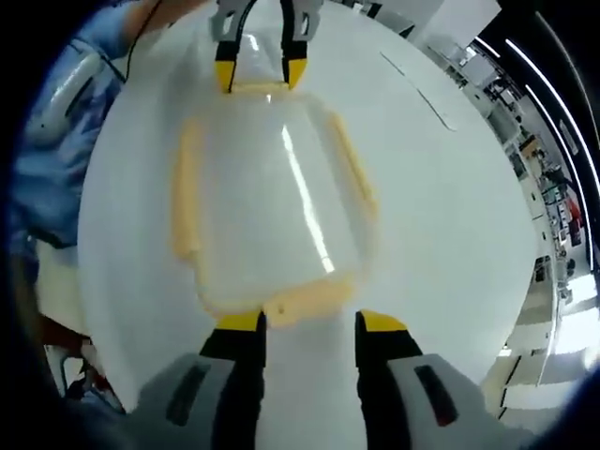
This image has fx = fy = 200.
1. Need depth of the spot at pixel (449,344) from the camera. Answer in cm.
It's 15.0 centimeters away.
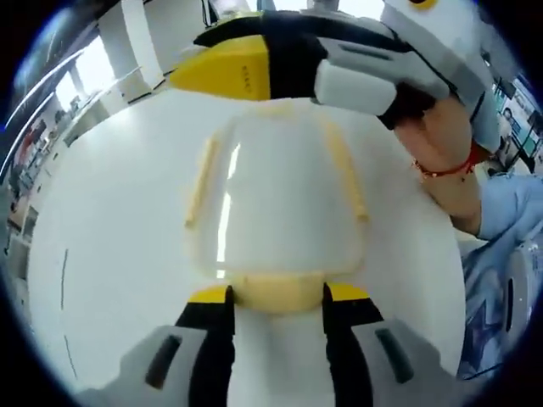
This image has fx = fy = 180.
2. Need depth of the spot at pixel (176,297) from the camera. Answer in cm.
It's 11.4 centimeters away.
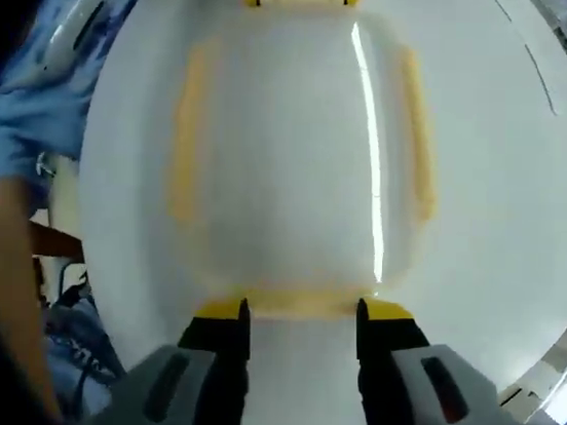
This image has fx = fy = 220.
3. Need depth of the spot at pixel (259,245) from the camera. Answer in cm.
It's 12.0 centimeters away.
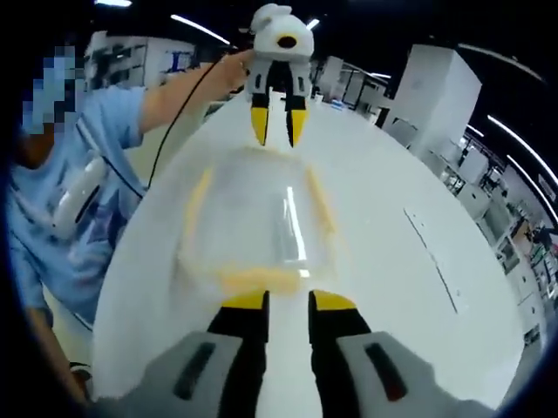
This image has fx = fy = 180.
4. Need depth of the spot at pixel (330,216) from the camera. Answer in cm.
It's 32.3 centimeters away.
